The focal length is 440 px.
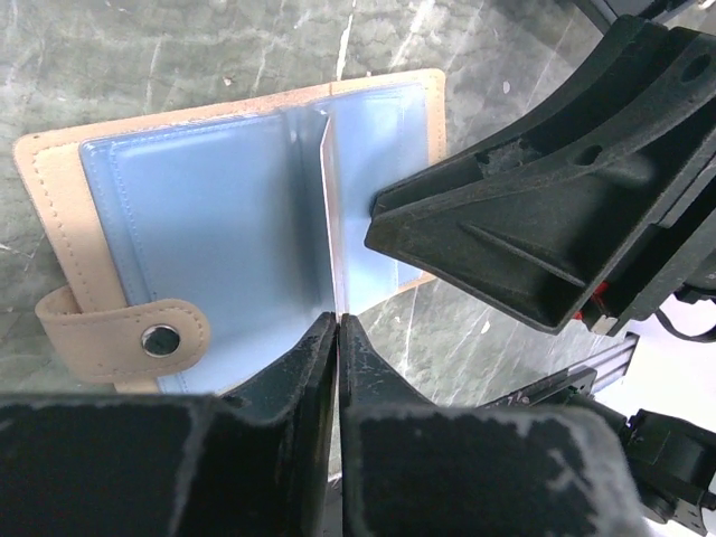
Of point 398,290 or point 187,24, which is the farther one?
point 398,290

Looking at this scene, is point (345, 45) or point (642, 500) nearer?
point (345, 45)

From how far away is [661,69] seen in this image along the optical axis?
5.89 inches

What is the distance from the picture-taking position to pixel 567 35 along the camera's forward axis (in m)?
0.267

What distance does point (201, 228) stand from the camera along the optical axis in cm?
14.3

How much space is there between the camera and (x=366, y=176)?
187 millimetres

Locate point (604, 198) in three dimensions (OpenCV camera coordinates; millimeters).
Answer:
(83, -25, 146)

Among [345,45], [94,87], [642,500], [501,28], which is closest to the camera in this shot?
[94,87]

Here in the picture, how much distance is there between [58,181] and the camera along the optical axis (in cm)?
11.6

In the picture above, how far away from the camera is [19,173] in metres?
0.111

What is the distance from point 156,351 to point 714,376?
742mm

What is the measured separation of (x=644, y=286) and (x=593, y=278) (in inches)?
0.68

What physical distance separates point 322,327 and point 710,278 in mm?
145

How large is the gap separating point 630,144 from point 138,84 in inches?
5.58

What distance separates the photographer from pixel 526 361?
390mm

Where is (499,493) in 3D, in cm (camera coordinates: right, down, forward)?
(1.0, 1.5, 2.9)

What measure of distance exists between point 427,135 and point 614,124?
87 millimetres

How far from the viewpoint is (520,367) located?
384 millimetres

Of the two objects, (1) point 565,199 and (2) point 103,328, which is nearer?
(2) point 103,328

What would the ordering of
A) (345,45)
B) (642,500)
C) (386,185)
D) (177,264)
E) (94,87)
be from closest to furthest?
(94,87)
(177,264)
(345,45)
(386,185)
(642,500)

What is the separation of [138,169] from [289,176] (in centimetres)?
5.2

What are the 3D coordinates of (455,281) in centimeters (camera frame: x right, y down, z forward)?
(3.8, 0.4, 17.0)

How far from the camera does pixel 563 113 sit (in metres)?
0.162
